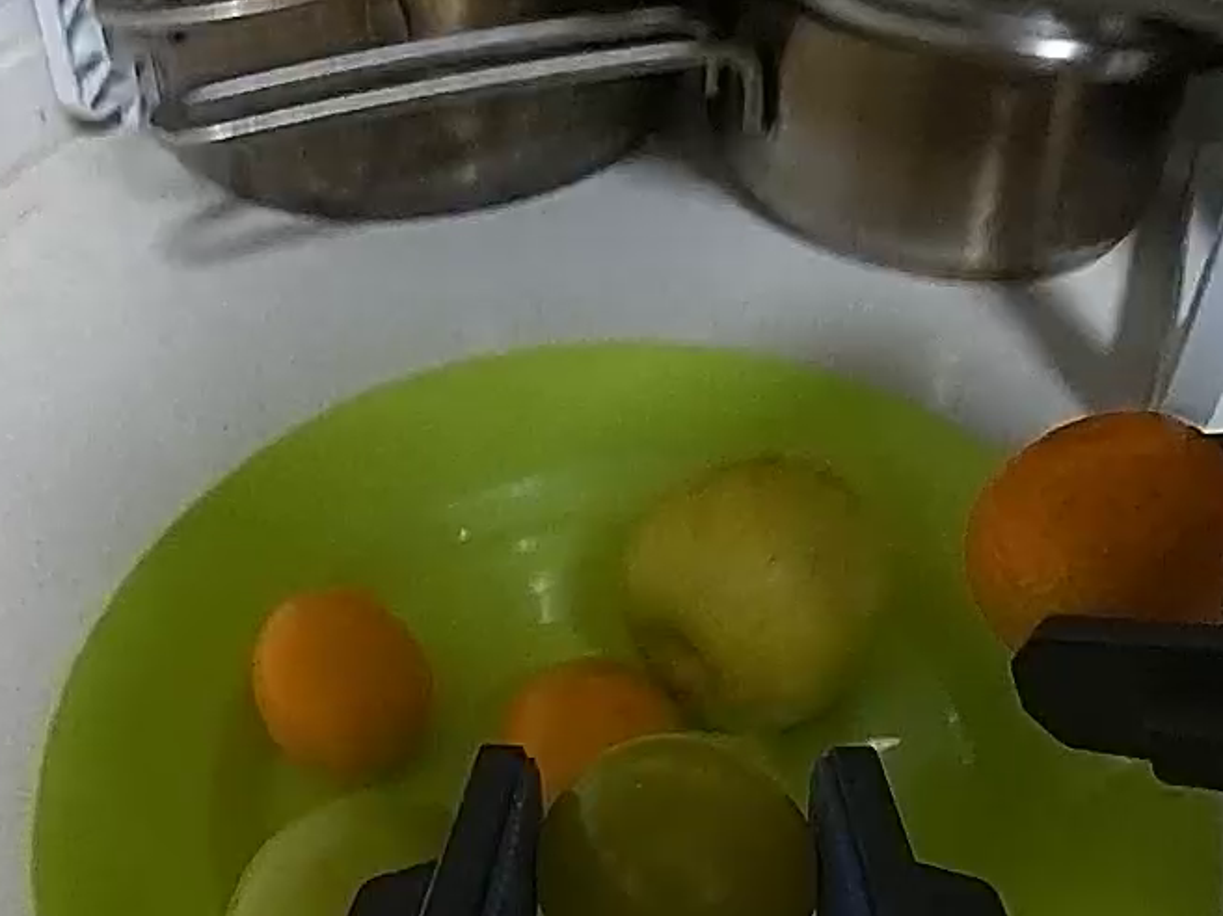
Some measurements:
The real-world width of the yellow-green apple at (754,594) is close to 4.8 centimetres.
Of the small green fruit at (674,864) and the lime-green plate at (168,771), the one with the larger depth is the lime-green plate.
